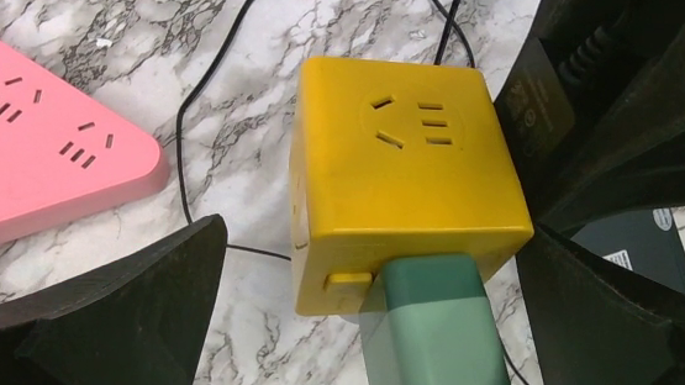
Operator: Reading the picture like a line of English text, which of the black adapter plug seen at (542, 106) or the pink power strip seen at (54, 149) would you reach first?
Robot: the pink power strip
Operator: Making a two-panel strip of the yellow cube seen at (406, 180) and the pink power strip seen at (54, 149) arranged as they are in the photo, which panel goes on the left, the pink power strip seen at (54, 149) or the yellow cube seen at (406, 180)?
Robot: the pink power strip
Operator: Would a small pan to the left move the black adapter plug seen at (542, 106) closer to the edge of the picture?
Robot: yes
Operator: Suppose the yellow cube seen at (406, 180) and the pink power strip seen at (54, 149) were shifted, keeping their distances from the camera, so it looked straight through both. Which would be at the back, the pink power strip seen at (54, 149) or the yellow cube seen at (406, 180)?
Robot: the pink power strip
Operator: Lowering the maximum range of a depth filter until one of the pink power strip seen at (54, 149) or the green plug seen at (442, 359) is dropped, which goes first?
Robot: the pink power strip
